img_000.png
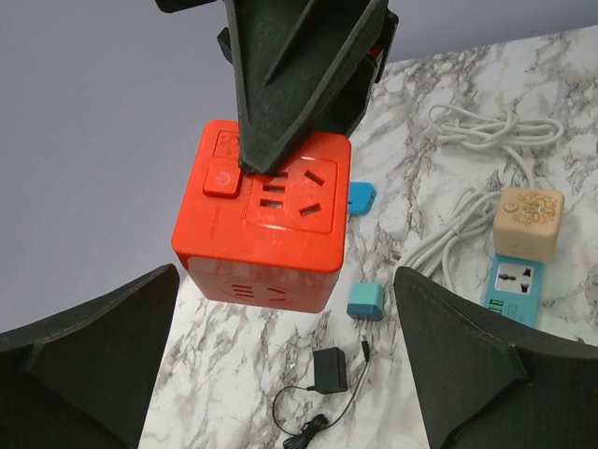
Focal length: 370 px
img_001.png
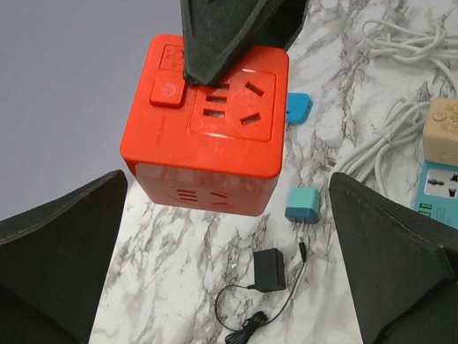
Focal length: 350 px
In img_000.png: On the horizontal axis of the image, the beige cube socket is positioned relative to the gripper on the right.
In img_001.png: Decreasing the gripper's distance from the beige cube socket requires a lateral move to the right.
